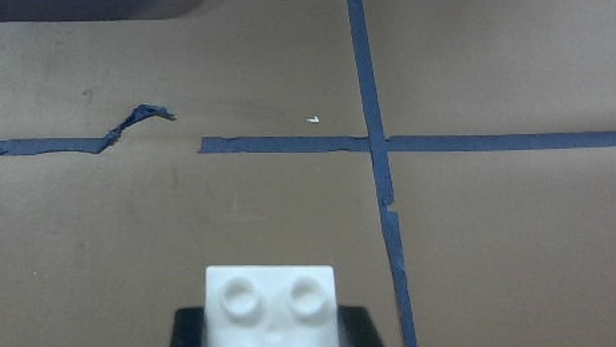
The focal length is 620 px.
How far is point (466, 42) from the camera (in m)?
0.401
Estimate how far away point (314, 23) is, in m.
0.402
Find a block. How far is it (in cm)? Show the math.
Pixel: (271, 328)
Edges: (206, 338), (338, 338)
Apparent size = 338 - 206 = 132 px
Real size: about 3.1 cm
Distance from the camera = focal length * real size / apparent size = 620 * 3.1 / 132 = 14.6 cm
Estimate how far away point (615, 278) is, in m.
0.341
